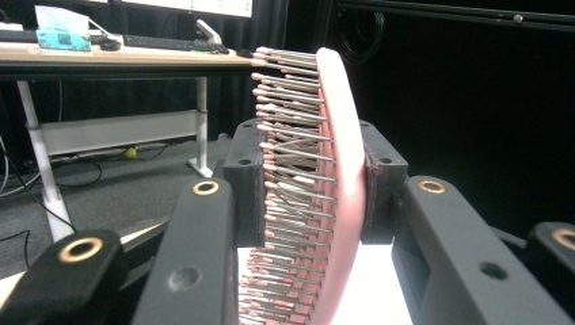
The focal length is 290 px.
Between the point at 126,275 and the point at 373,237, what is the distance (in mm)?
66

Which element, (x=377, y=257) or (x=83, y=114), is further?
(x=83, y=114)

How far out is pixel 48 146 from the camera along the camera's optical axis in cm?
130.0

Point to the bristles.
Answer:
(292, 203)

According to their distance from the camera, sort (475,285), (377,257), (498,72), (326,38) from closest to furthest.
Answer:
1. (475,285)
2. (377,257)
3. (498,72)
4. (326,38)

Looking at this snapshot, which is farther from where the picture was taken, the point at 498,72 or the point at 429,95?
the point at 429,95

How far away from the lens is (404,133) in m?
1.183

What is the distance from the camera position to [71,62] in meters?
0.808

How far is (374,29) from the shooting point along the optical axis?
48.80 inches

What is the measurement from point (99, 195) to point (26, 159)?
415 mm

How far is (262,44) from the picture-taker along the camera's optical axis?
7.053ft

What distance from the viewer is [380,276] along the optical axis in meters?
0.352

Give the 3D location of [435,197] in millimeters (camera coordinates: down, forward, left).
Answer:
(9, 73, -37)

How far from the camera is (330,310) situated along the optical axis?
0.097 metres

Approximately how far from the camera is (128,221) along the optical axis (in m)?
1.379

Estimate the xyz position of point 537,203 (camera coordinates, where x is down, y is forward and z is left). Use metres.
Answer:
(0.125, 0.872, -0.752)

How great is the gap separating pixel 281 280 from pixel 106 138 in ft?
5.246

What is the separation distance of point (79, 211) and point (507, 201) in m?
1.754
